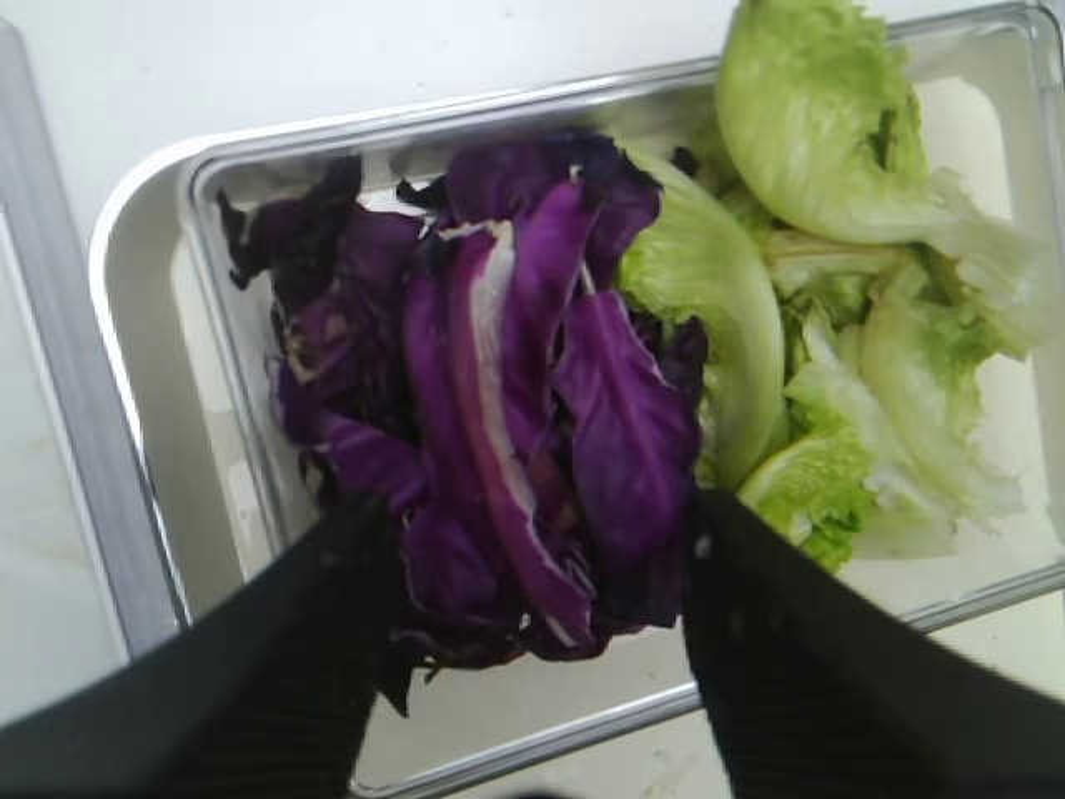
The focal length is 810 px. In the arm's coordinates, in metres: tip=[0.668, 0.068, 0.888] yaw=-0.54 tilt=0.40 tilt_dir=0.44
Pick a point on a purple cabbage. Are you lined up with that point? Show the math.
Purple cabbage: pixel (518, 418)
Spot straight below the gripper: (479, 480)
Gap right in the image ≈ 0.009 m
Gap up in the image ≈ 0.012 m
Image right, in the arm's axes = (cos(yaw), sin(yaw)) = (cos(-0.54), sin(-0.54)) = (0.858, -0.514)
Image up, in the arm's axes = (-sin(yaw), cos(yaw)) = (0.514, 0.858)
Move = gap right × image right + gap up × image up = 0.009 × (0.858, -0.514) + 0.012 × (0.514, 0.858) = (0.014, 0.006) m
New position = tip + move = (0.668, 0.068) + (0.014, 0.006) = (0.682, 0.074) m
Length of the move = √(0.014² + 0.006²) = 0.015 m
Lined up (within 0.02 m)? 0.015 < 0.02, so yes
